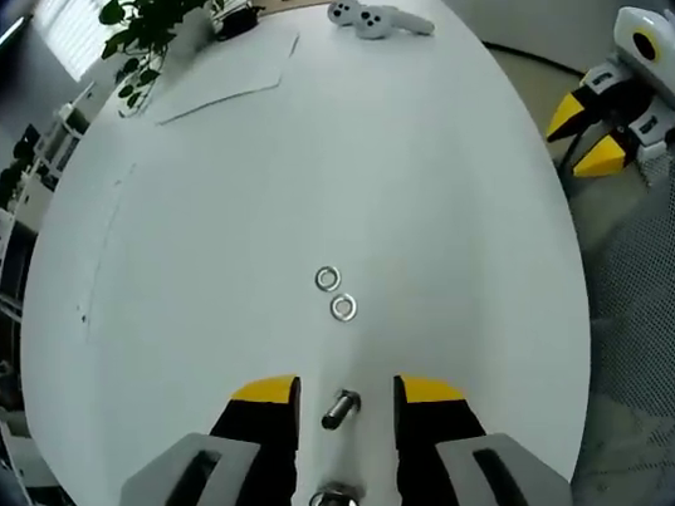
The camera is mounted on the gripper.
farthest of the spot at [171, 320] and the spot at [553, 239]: the spot at [171, 320]
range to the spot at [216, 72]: 38 centimeters
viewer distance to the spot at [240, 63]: 37 centimeters
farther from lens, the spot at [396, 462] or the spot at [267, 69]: the spot at [267, 69]
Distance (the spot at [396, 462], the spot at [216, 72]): 62 centimeters
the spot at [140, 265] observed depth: 25 centimeters
